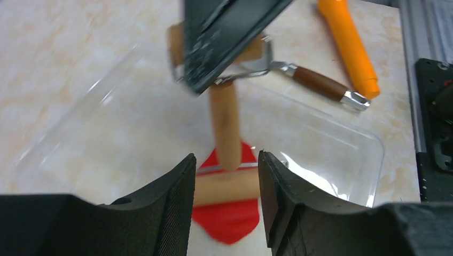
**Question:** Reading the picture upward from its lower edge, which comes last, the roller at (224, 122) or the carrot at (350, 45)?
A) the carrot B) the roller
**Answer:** A

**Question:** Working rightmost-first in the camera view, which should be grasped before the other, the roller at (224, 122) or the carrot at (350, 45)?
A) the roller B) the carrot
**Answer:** B

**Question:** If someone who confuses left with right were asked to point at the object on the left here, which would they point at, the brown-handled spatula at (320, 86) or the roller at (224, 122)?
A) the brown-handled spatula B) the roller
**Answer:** A

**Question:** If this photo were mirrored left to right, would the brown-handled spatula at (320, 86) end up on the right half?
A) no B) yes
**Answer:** A

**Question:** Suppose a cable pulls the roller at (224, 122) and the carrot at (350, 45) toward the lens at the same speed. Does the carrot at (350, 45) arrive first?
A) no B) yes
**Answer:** A

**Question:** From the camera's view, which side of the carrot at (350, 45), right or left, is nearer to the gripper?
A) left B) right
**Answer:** A

